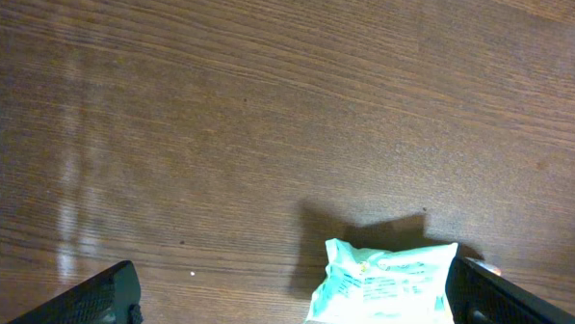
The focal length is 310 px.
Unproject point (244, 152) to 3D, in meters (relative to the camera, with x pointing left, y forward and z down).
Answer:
(0.035, 0.254, -0.007)

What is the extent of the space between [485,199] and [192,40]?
0.293m

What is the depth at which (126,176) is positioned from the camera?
24.5cm

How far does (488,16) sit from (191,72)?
252 millimetres

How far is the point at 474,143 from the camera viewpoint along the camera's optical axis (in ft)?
0.913

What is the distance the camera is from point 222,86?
0.243 meters

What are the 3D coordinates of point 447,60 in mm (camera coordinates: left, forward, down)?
(-136, 263, -87)

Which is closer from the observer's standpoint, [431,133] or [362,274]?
[362,274]

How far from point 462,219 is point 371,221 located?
92 millimetres

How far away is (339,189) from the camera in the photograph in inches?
10.58

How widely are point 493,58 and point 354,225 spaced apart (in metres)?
0.190

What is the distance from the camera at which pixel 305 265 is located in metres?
0.276

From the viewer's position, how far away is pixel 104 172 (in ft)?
0.795

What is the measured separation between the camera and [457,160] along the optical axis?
0.915 ft

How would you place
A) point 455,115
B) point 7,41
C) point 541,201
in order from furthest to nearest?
1. point 541,201
2. point 455,115
3. point 7,41

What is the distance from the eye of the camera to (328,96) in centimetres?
25.5

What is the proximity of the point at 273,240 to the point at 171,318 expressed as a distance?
4.34 inches

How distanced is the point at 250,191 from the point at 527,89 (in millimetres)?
264

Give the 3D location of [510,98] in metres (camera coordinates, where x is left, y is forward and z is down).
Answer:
(-0.202, 0.276, -0.057)

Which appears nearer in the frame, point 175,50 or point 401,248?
point 175,50

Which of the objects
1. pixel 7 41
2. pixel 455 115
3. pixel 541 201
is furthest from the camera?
pixel 541 201

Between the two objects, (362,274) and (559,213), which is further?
(559,213)

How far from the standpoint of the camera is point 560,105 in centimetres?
28.3
